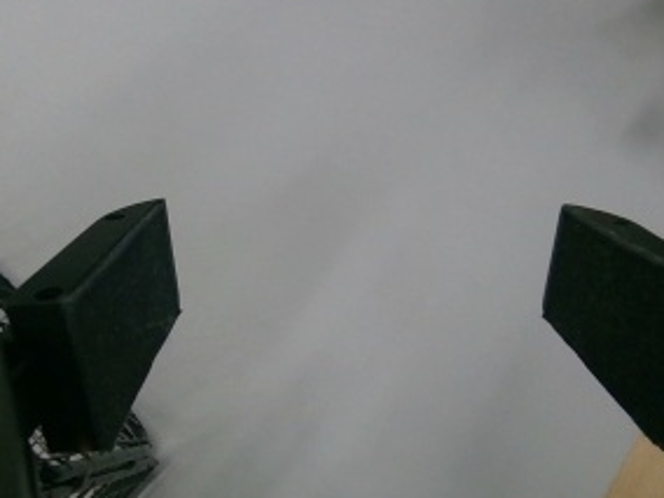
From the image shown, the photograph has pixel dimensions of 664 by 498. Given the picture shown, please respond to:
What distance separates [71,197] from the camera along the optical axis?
22.3 cm

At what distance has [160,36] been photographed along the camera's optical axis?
25.3cm

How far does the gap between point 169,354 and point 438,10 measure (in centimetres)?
22.1

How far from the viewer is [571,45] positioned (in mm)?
273

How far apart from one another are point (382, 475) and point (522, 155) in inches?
6.29

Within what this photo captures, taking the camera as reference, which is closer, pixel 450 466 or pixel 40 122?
pixel 450 466

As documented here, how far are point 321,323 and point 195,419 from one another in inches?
2.49

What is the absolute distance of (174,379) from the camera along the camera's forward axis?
20.4 cm

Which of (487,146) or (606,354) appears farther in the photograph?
(487,146)

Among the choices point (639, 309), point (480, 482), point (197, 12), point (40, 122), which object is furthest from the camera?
point (197, 12)

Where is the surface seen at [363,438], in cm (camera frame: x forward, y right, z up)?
(20.2, 1.3, -7.5)

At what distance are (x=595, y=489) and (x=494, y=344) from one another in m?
0.07

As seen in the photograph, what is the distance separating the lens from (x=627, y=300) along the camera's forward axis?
0.271 feet

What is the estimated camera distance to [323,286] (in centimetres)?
21.9

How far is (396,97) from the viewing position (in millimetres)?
251

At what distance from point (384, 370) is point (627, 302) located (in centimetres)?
13.7

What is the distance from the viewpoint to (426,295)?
0.726 feet

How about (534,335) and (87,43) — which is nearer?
(534,335)

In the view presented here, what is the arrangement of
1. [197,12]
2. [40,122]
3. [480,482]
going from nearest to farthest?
[480,482], [40,122], [197,12]

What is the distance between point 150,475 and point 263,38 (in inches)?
8.16

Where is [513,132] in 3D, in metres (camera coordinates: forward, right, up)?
(0.251, 0.090, 0.058)

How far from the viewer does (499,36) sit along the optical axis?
0.27 m

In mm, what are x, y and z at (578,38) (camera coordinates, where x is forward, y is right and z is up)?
(275, 134, 115)
